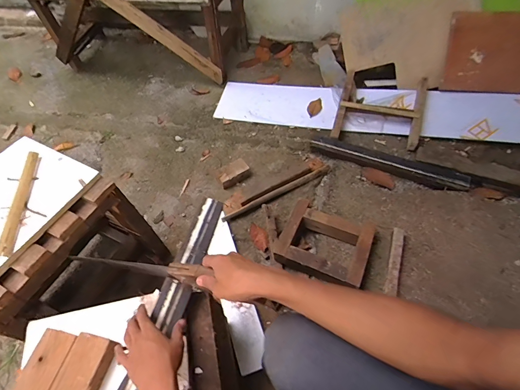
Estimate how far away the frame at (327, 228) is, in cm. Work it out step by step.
Opposite edges: (270, 234), (365, 269)
True size ≈ 31.3 cm
Size in the image = sqrt((365 - 270)^2 + (269 - 234)^2) = 101 px
Focal length ≈ 310 px
Depth = focal length * true size / size in the image = 310 * 31.3 / 101 = 96.1 cm
